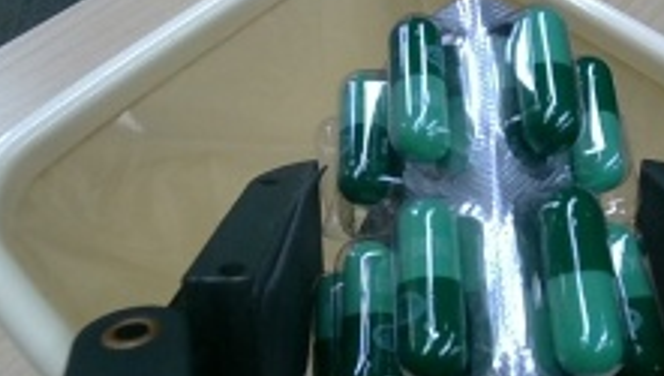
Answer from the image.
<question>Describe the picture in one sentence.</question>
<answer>Blister packs of two-tone green capsules sit between black gripper jaws above a cream-rimmed bin.</answer>
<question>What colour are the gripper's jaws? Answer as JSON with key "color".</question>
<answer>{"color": "black"}</answer>
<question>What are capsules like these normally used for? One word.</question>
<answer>Medicine</answer>
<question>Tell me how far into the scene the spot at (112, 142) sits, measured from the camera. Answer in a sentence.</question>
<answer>Looking through the camera, the spot at (112, 142) is about 0.173 meters away.</answer>
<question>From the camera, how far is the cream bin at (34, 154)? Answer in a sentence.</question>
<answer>The cream bin at (34, 154) has a depth from the camera of 0.157 meters.</answer>
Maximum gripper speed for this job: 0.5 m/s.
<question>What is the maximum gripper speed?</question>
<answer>The maximum gripper speed is 0.5 m/s.</answer>
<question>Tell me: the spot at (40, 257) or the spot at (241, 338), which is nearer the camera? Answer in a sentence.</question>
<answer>From the camera's viewpoint, the closer of the spot at (40, 257) and the spot at (241, 338) is the spot at (241, 338).</answer>
